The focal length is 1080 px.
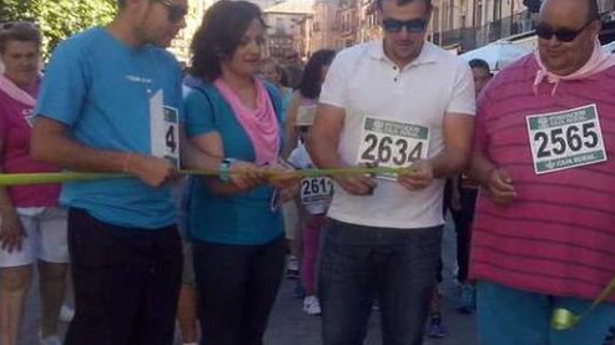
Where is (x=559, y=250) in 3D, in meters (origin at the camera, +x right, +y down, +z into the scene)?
(0.98, 0.31, 4.15)

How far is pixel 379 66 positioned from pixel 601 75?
0.88 meters

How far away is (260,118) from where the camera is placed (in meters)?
4.46

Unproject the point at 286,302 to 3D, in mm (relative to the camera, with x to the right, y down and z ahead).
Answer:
(-170, 1053, 8778)

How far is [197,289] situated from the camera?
445 centimetres

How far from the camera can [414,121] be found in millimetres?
4252

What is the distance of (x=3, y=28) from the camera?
6028 mm

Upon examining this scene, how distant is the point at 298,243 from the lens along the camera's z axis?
9.03 metres

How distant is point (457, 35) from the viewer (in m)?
50.5

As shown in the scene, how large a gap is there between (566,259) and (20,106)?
3.05m

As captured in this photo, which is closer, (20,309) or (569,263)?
(569,263)

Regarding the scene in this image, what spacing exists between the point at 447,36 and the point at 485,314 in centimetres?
4830

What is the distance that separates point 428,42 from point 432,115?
1.16 feet

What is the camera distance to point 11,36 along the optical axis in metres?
5.82

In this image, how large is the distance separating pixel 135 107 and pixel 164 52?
33cm

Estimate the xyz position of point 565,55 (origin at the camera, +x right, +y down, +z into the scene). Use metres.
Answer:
(1.01, -0.46, 4.14)

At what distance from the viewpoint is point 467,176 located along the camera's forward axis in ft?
15.0

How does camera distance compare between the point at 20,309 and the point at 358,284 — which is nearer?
the point at 358,284

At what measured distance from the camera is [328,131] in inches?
172

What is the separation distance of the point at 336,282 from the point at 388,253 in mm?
252
